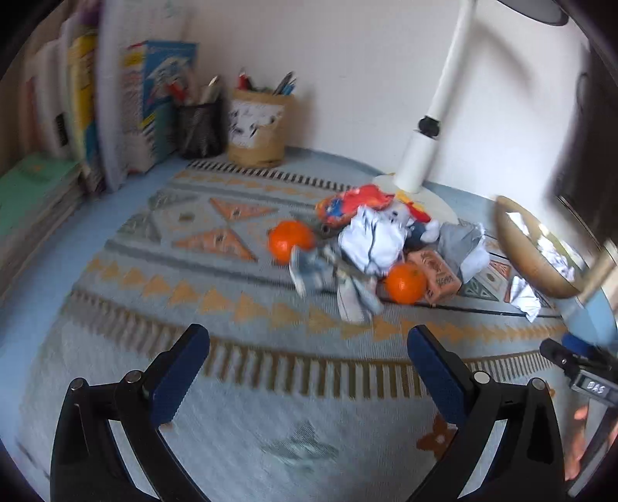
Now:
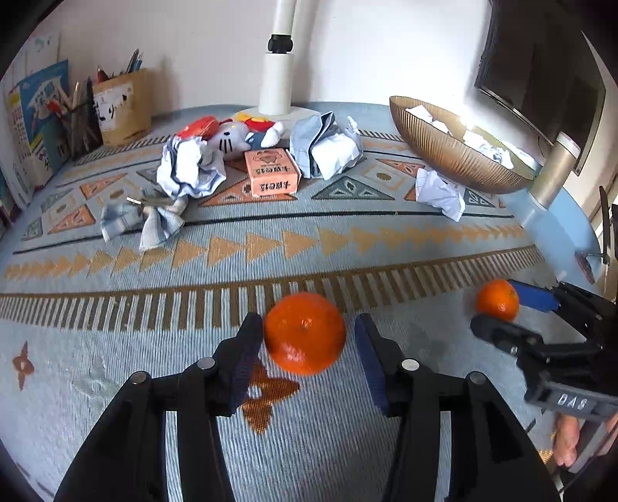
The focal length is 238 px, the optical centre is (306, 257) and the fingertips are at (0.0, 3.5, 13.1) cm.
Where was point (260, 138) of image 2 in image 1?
[421, 230]
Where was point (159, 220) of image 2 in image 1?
[356, 293]
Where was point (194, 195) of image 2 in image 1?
[378, 273]
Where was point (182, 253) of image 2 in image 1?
[380, 329]
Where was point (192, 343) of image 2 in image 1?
[403, 410]
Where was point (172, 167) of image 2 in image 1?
[371, 244]
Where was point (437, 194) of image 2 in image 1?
[529, 303]
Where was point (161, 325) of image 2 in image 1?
[376, 394]
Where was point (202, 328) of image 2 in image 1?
[408, 397]
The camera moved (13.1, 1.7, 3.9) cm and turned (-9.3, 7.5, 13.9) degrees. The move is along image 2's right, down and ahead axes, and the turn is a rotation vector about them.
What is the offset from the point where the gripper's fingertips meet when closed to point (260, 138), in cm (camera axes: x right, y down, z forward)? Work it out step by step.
Same point in image 1: (421, 230)
Lens distortion: too large to triangulate
Depth ≈ 21.7 cm
Right of the camera ≈ -4.7 cm
Down from the camera ≈ -12.1 cm
Offset = (right, down, depth) - fingertips = (-4.7, -12.1, 21.7) - (0.0, 3.5, 13.1) = (-4.7, -15.6, 8.6) cm
Is that point where the fingertips would close? no
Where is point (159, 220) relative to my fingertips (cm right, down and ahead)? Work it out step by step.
Same point in image 1: (356, 293)
Lens distortion: too large to triangulate
Depth ≈ 15.6 cm
Right of the camera ≈ -11.3 cm
Down from the camera ≈ -2.8 cm
Offset = (right, down, depth) - fingertips = (-11.3, -2.8, 15.6) - (0.0, 3.5, 13.1) = (-11.3, -6.3, 2.5) cm
Is that point where the fingertips would close? no
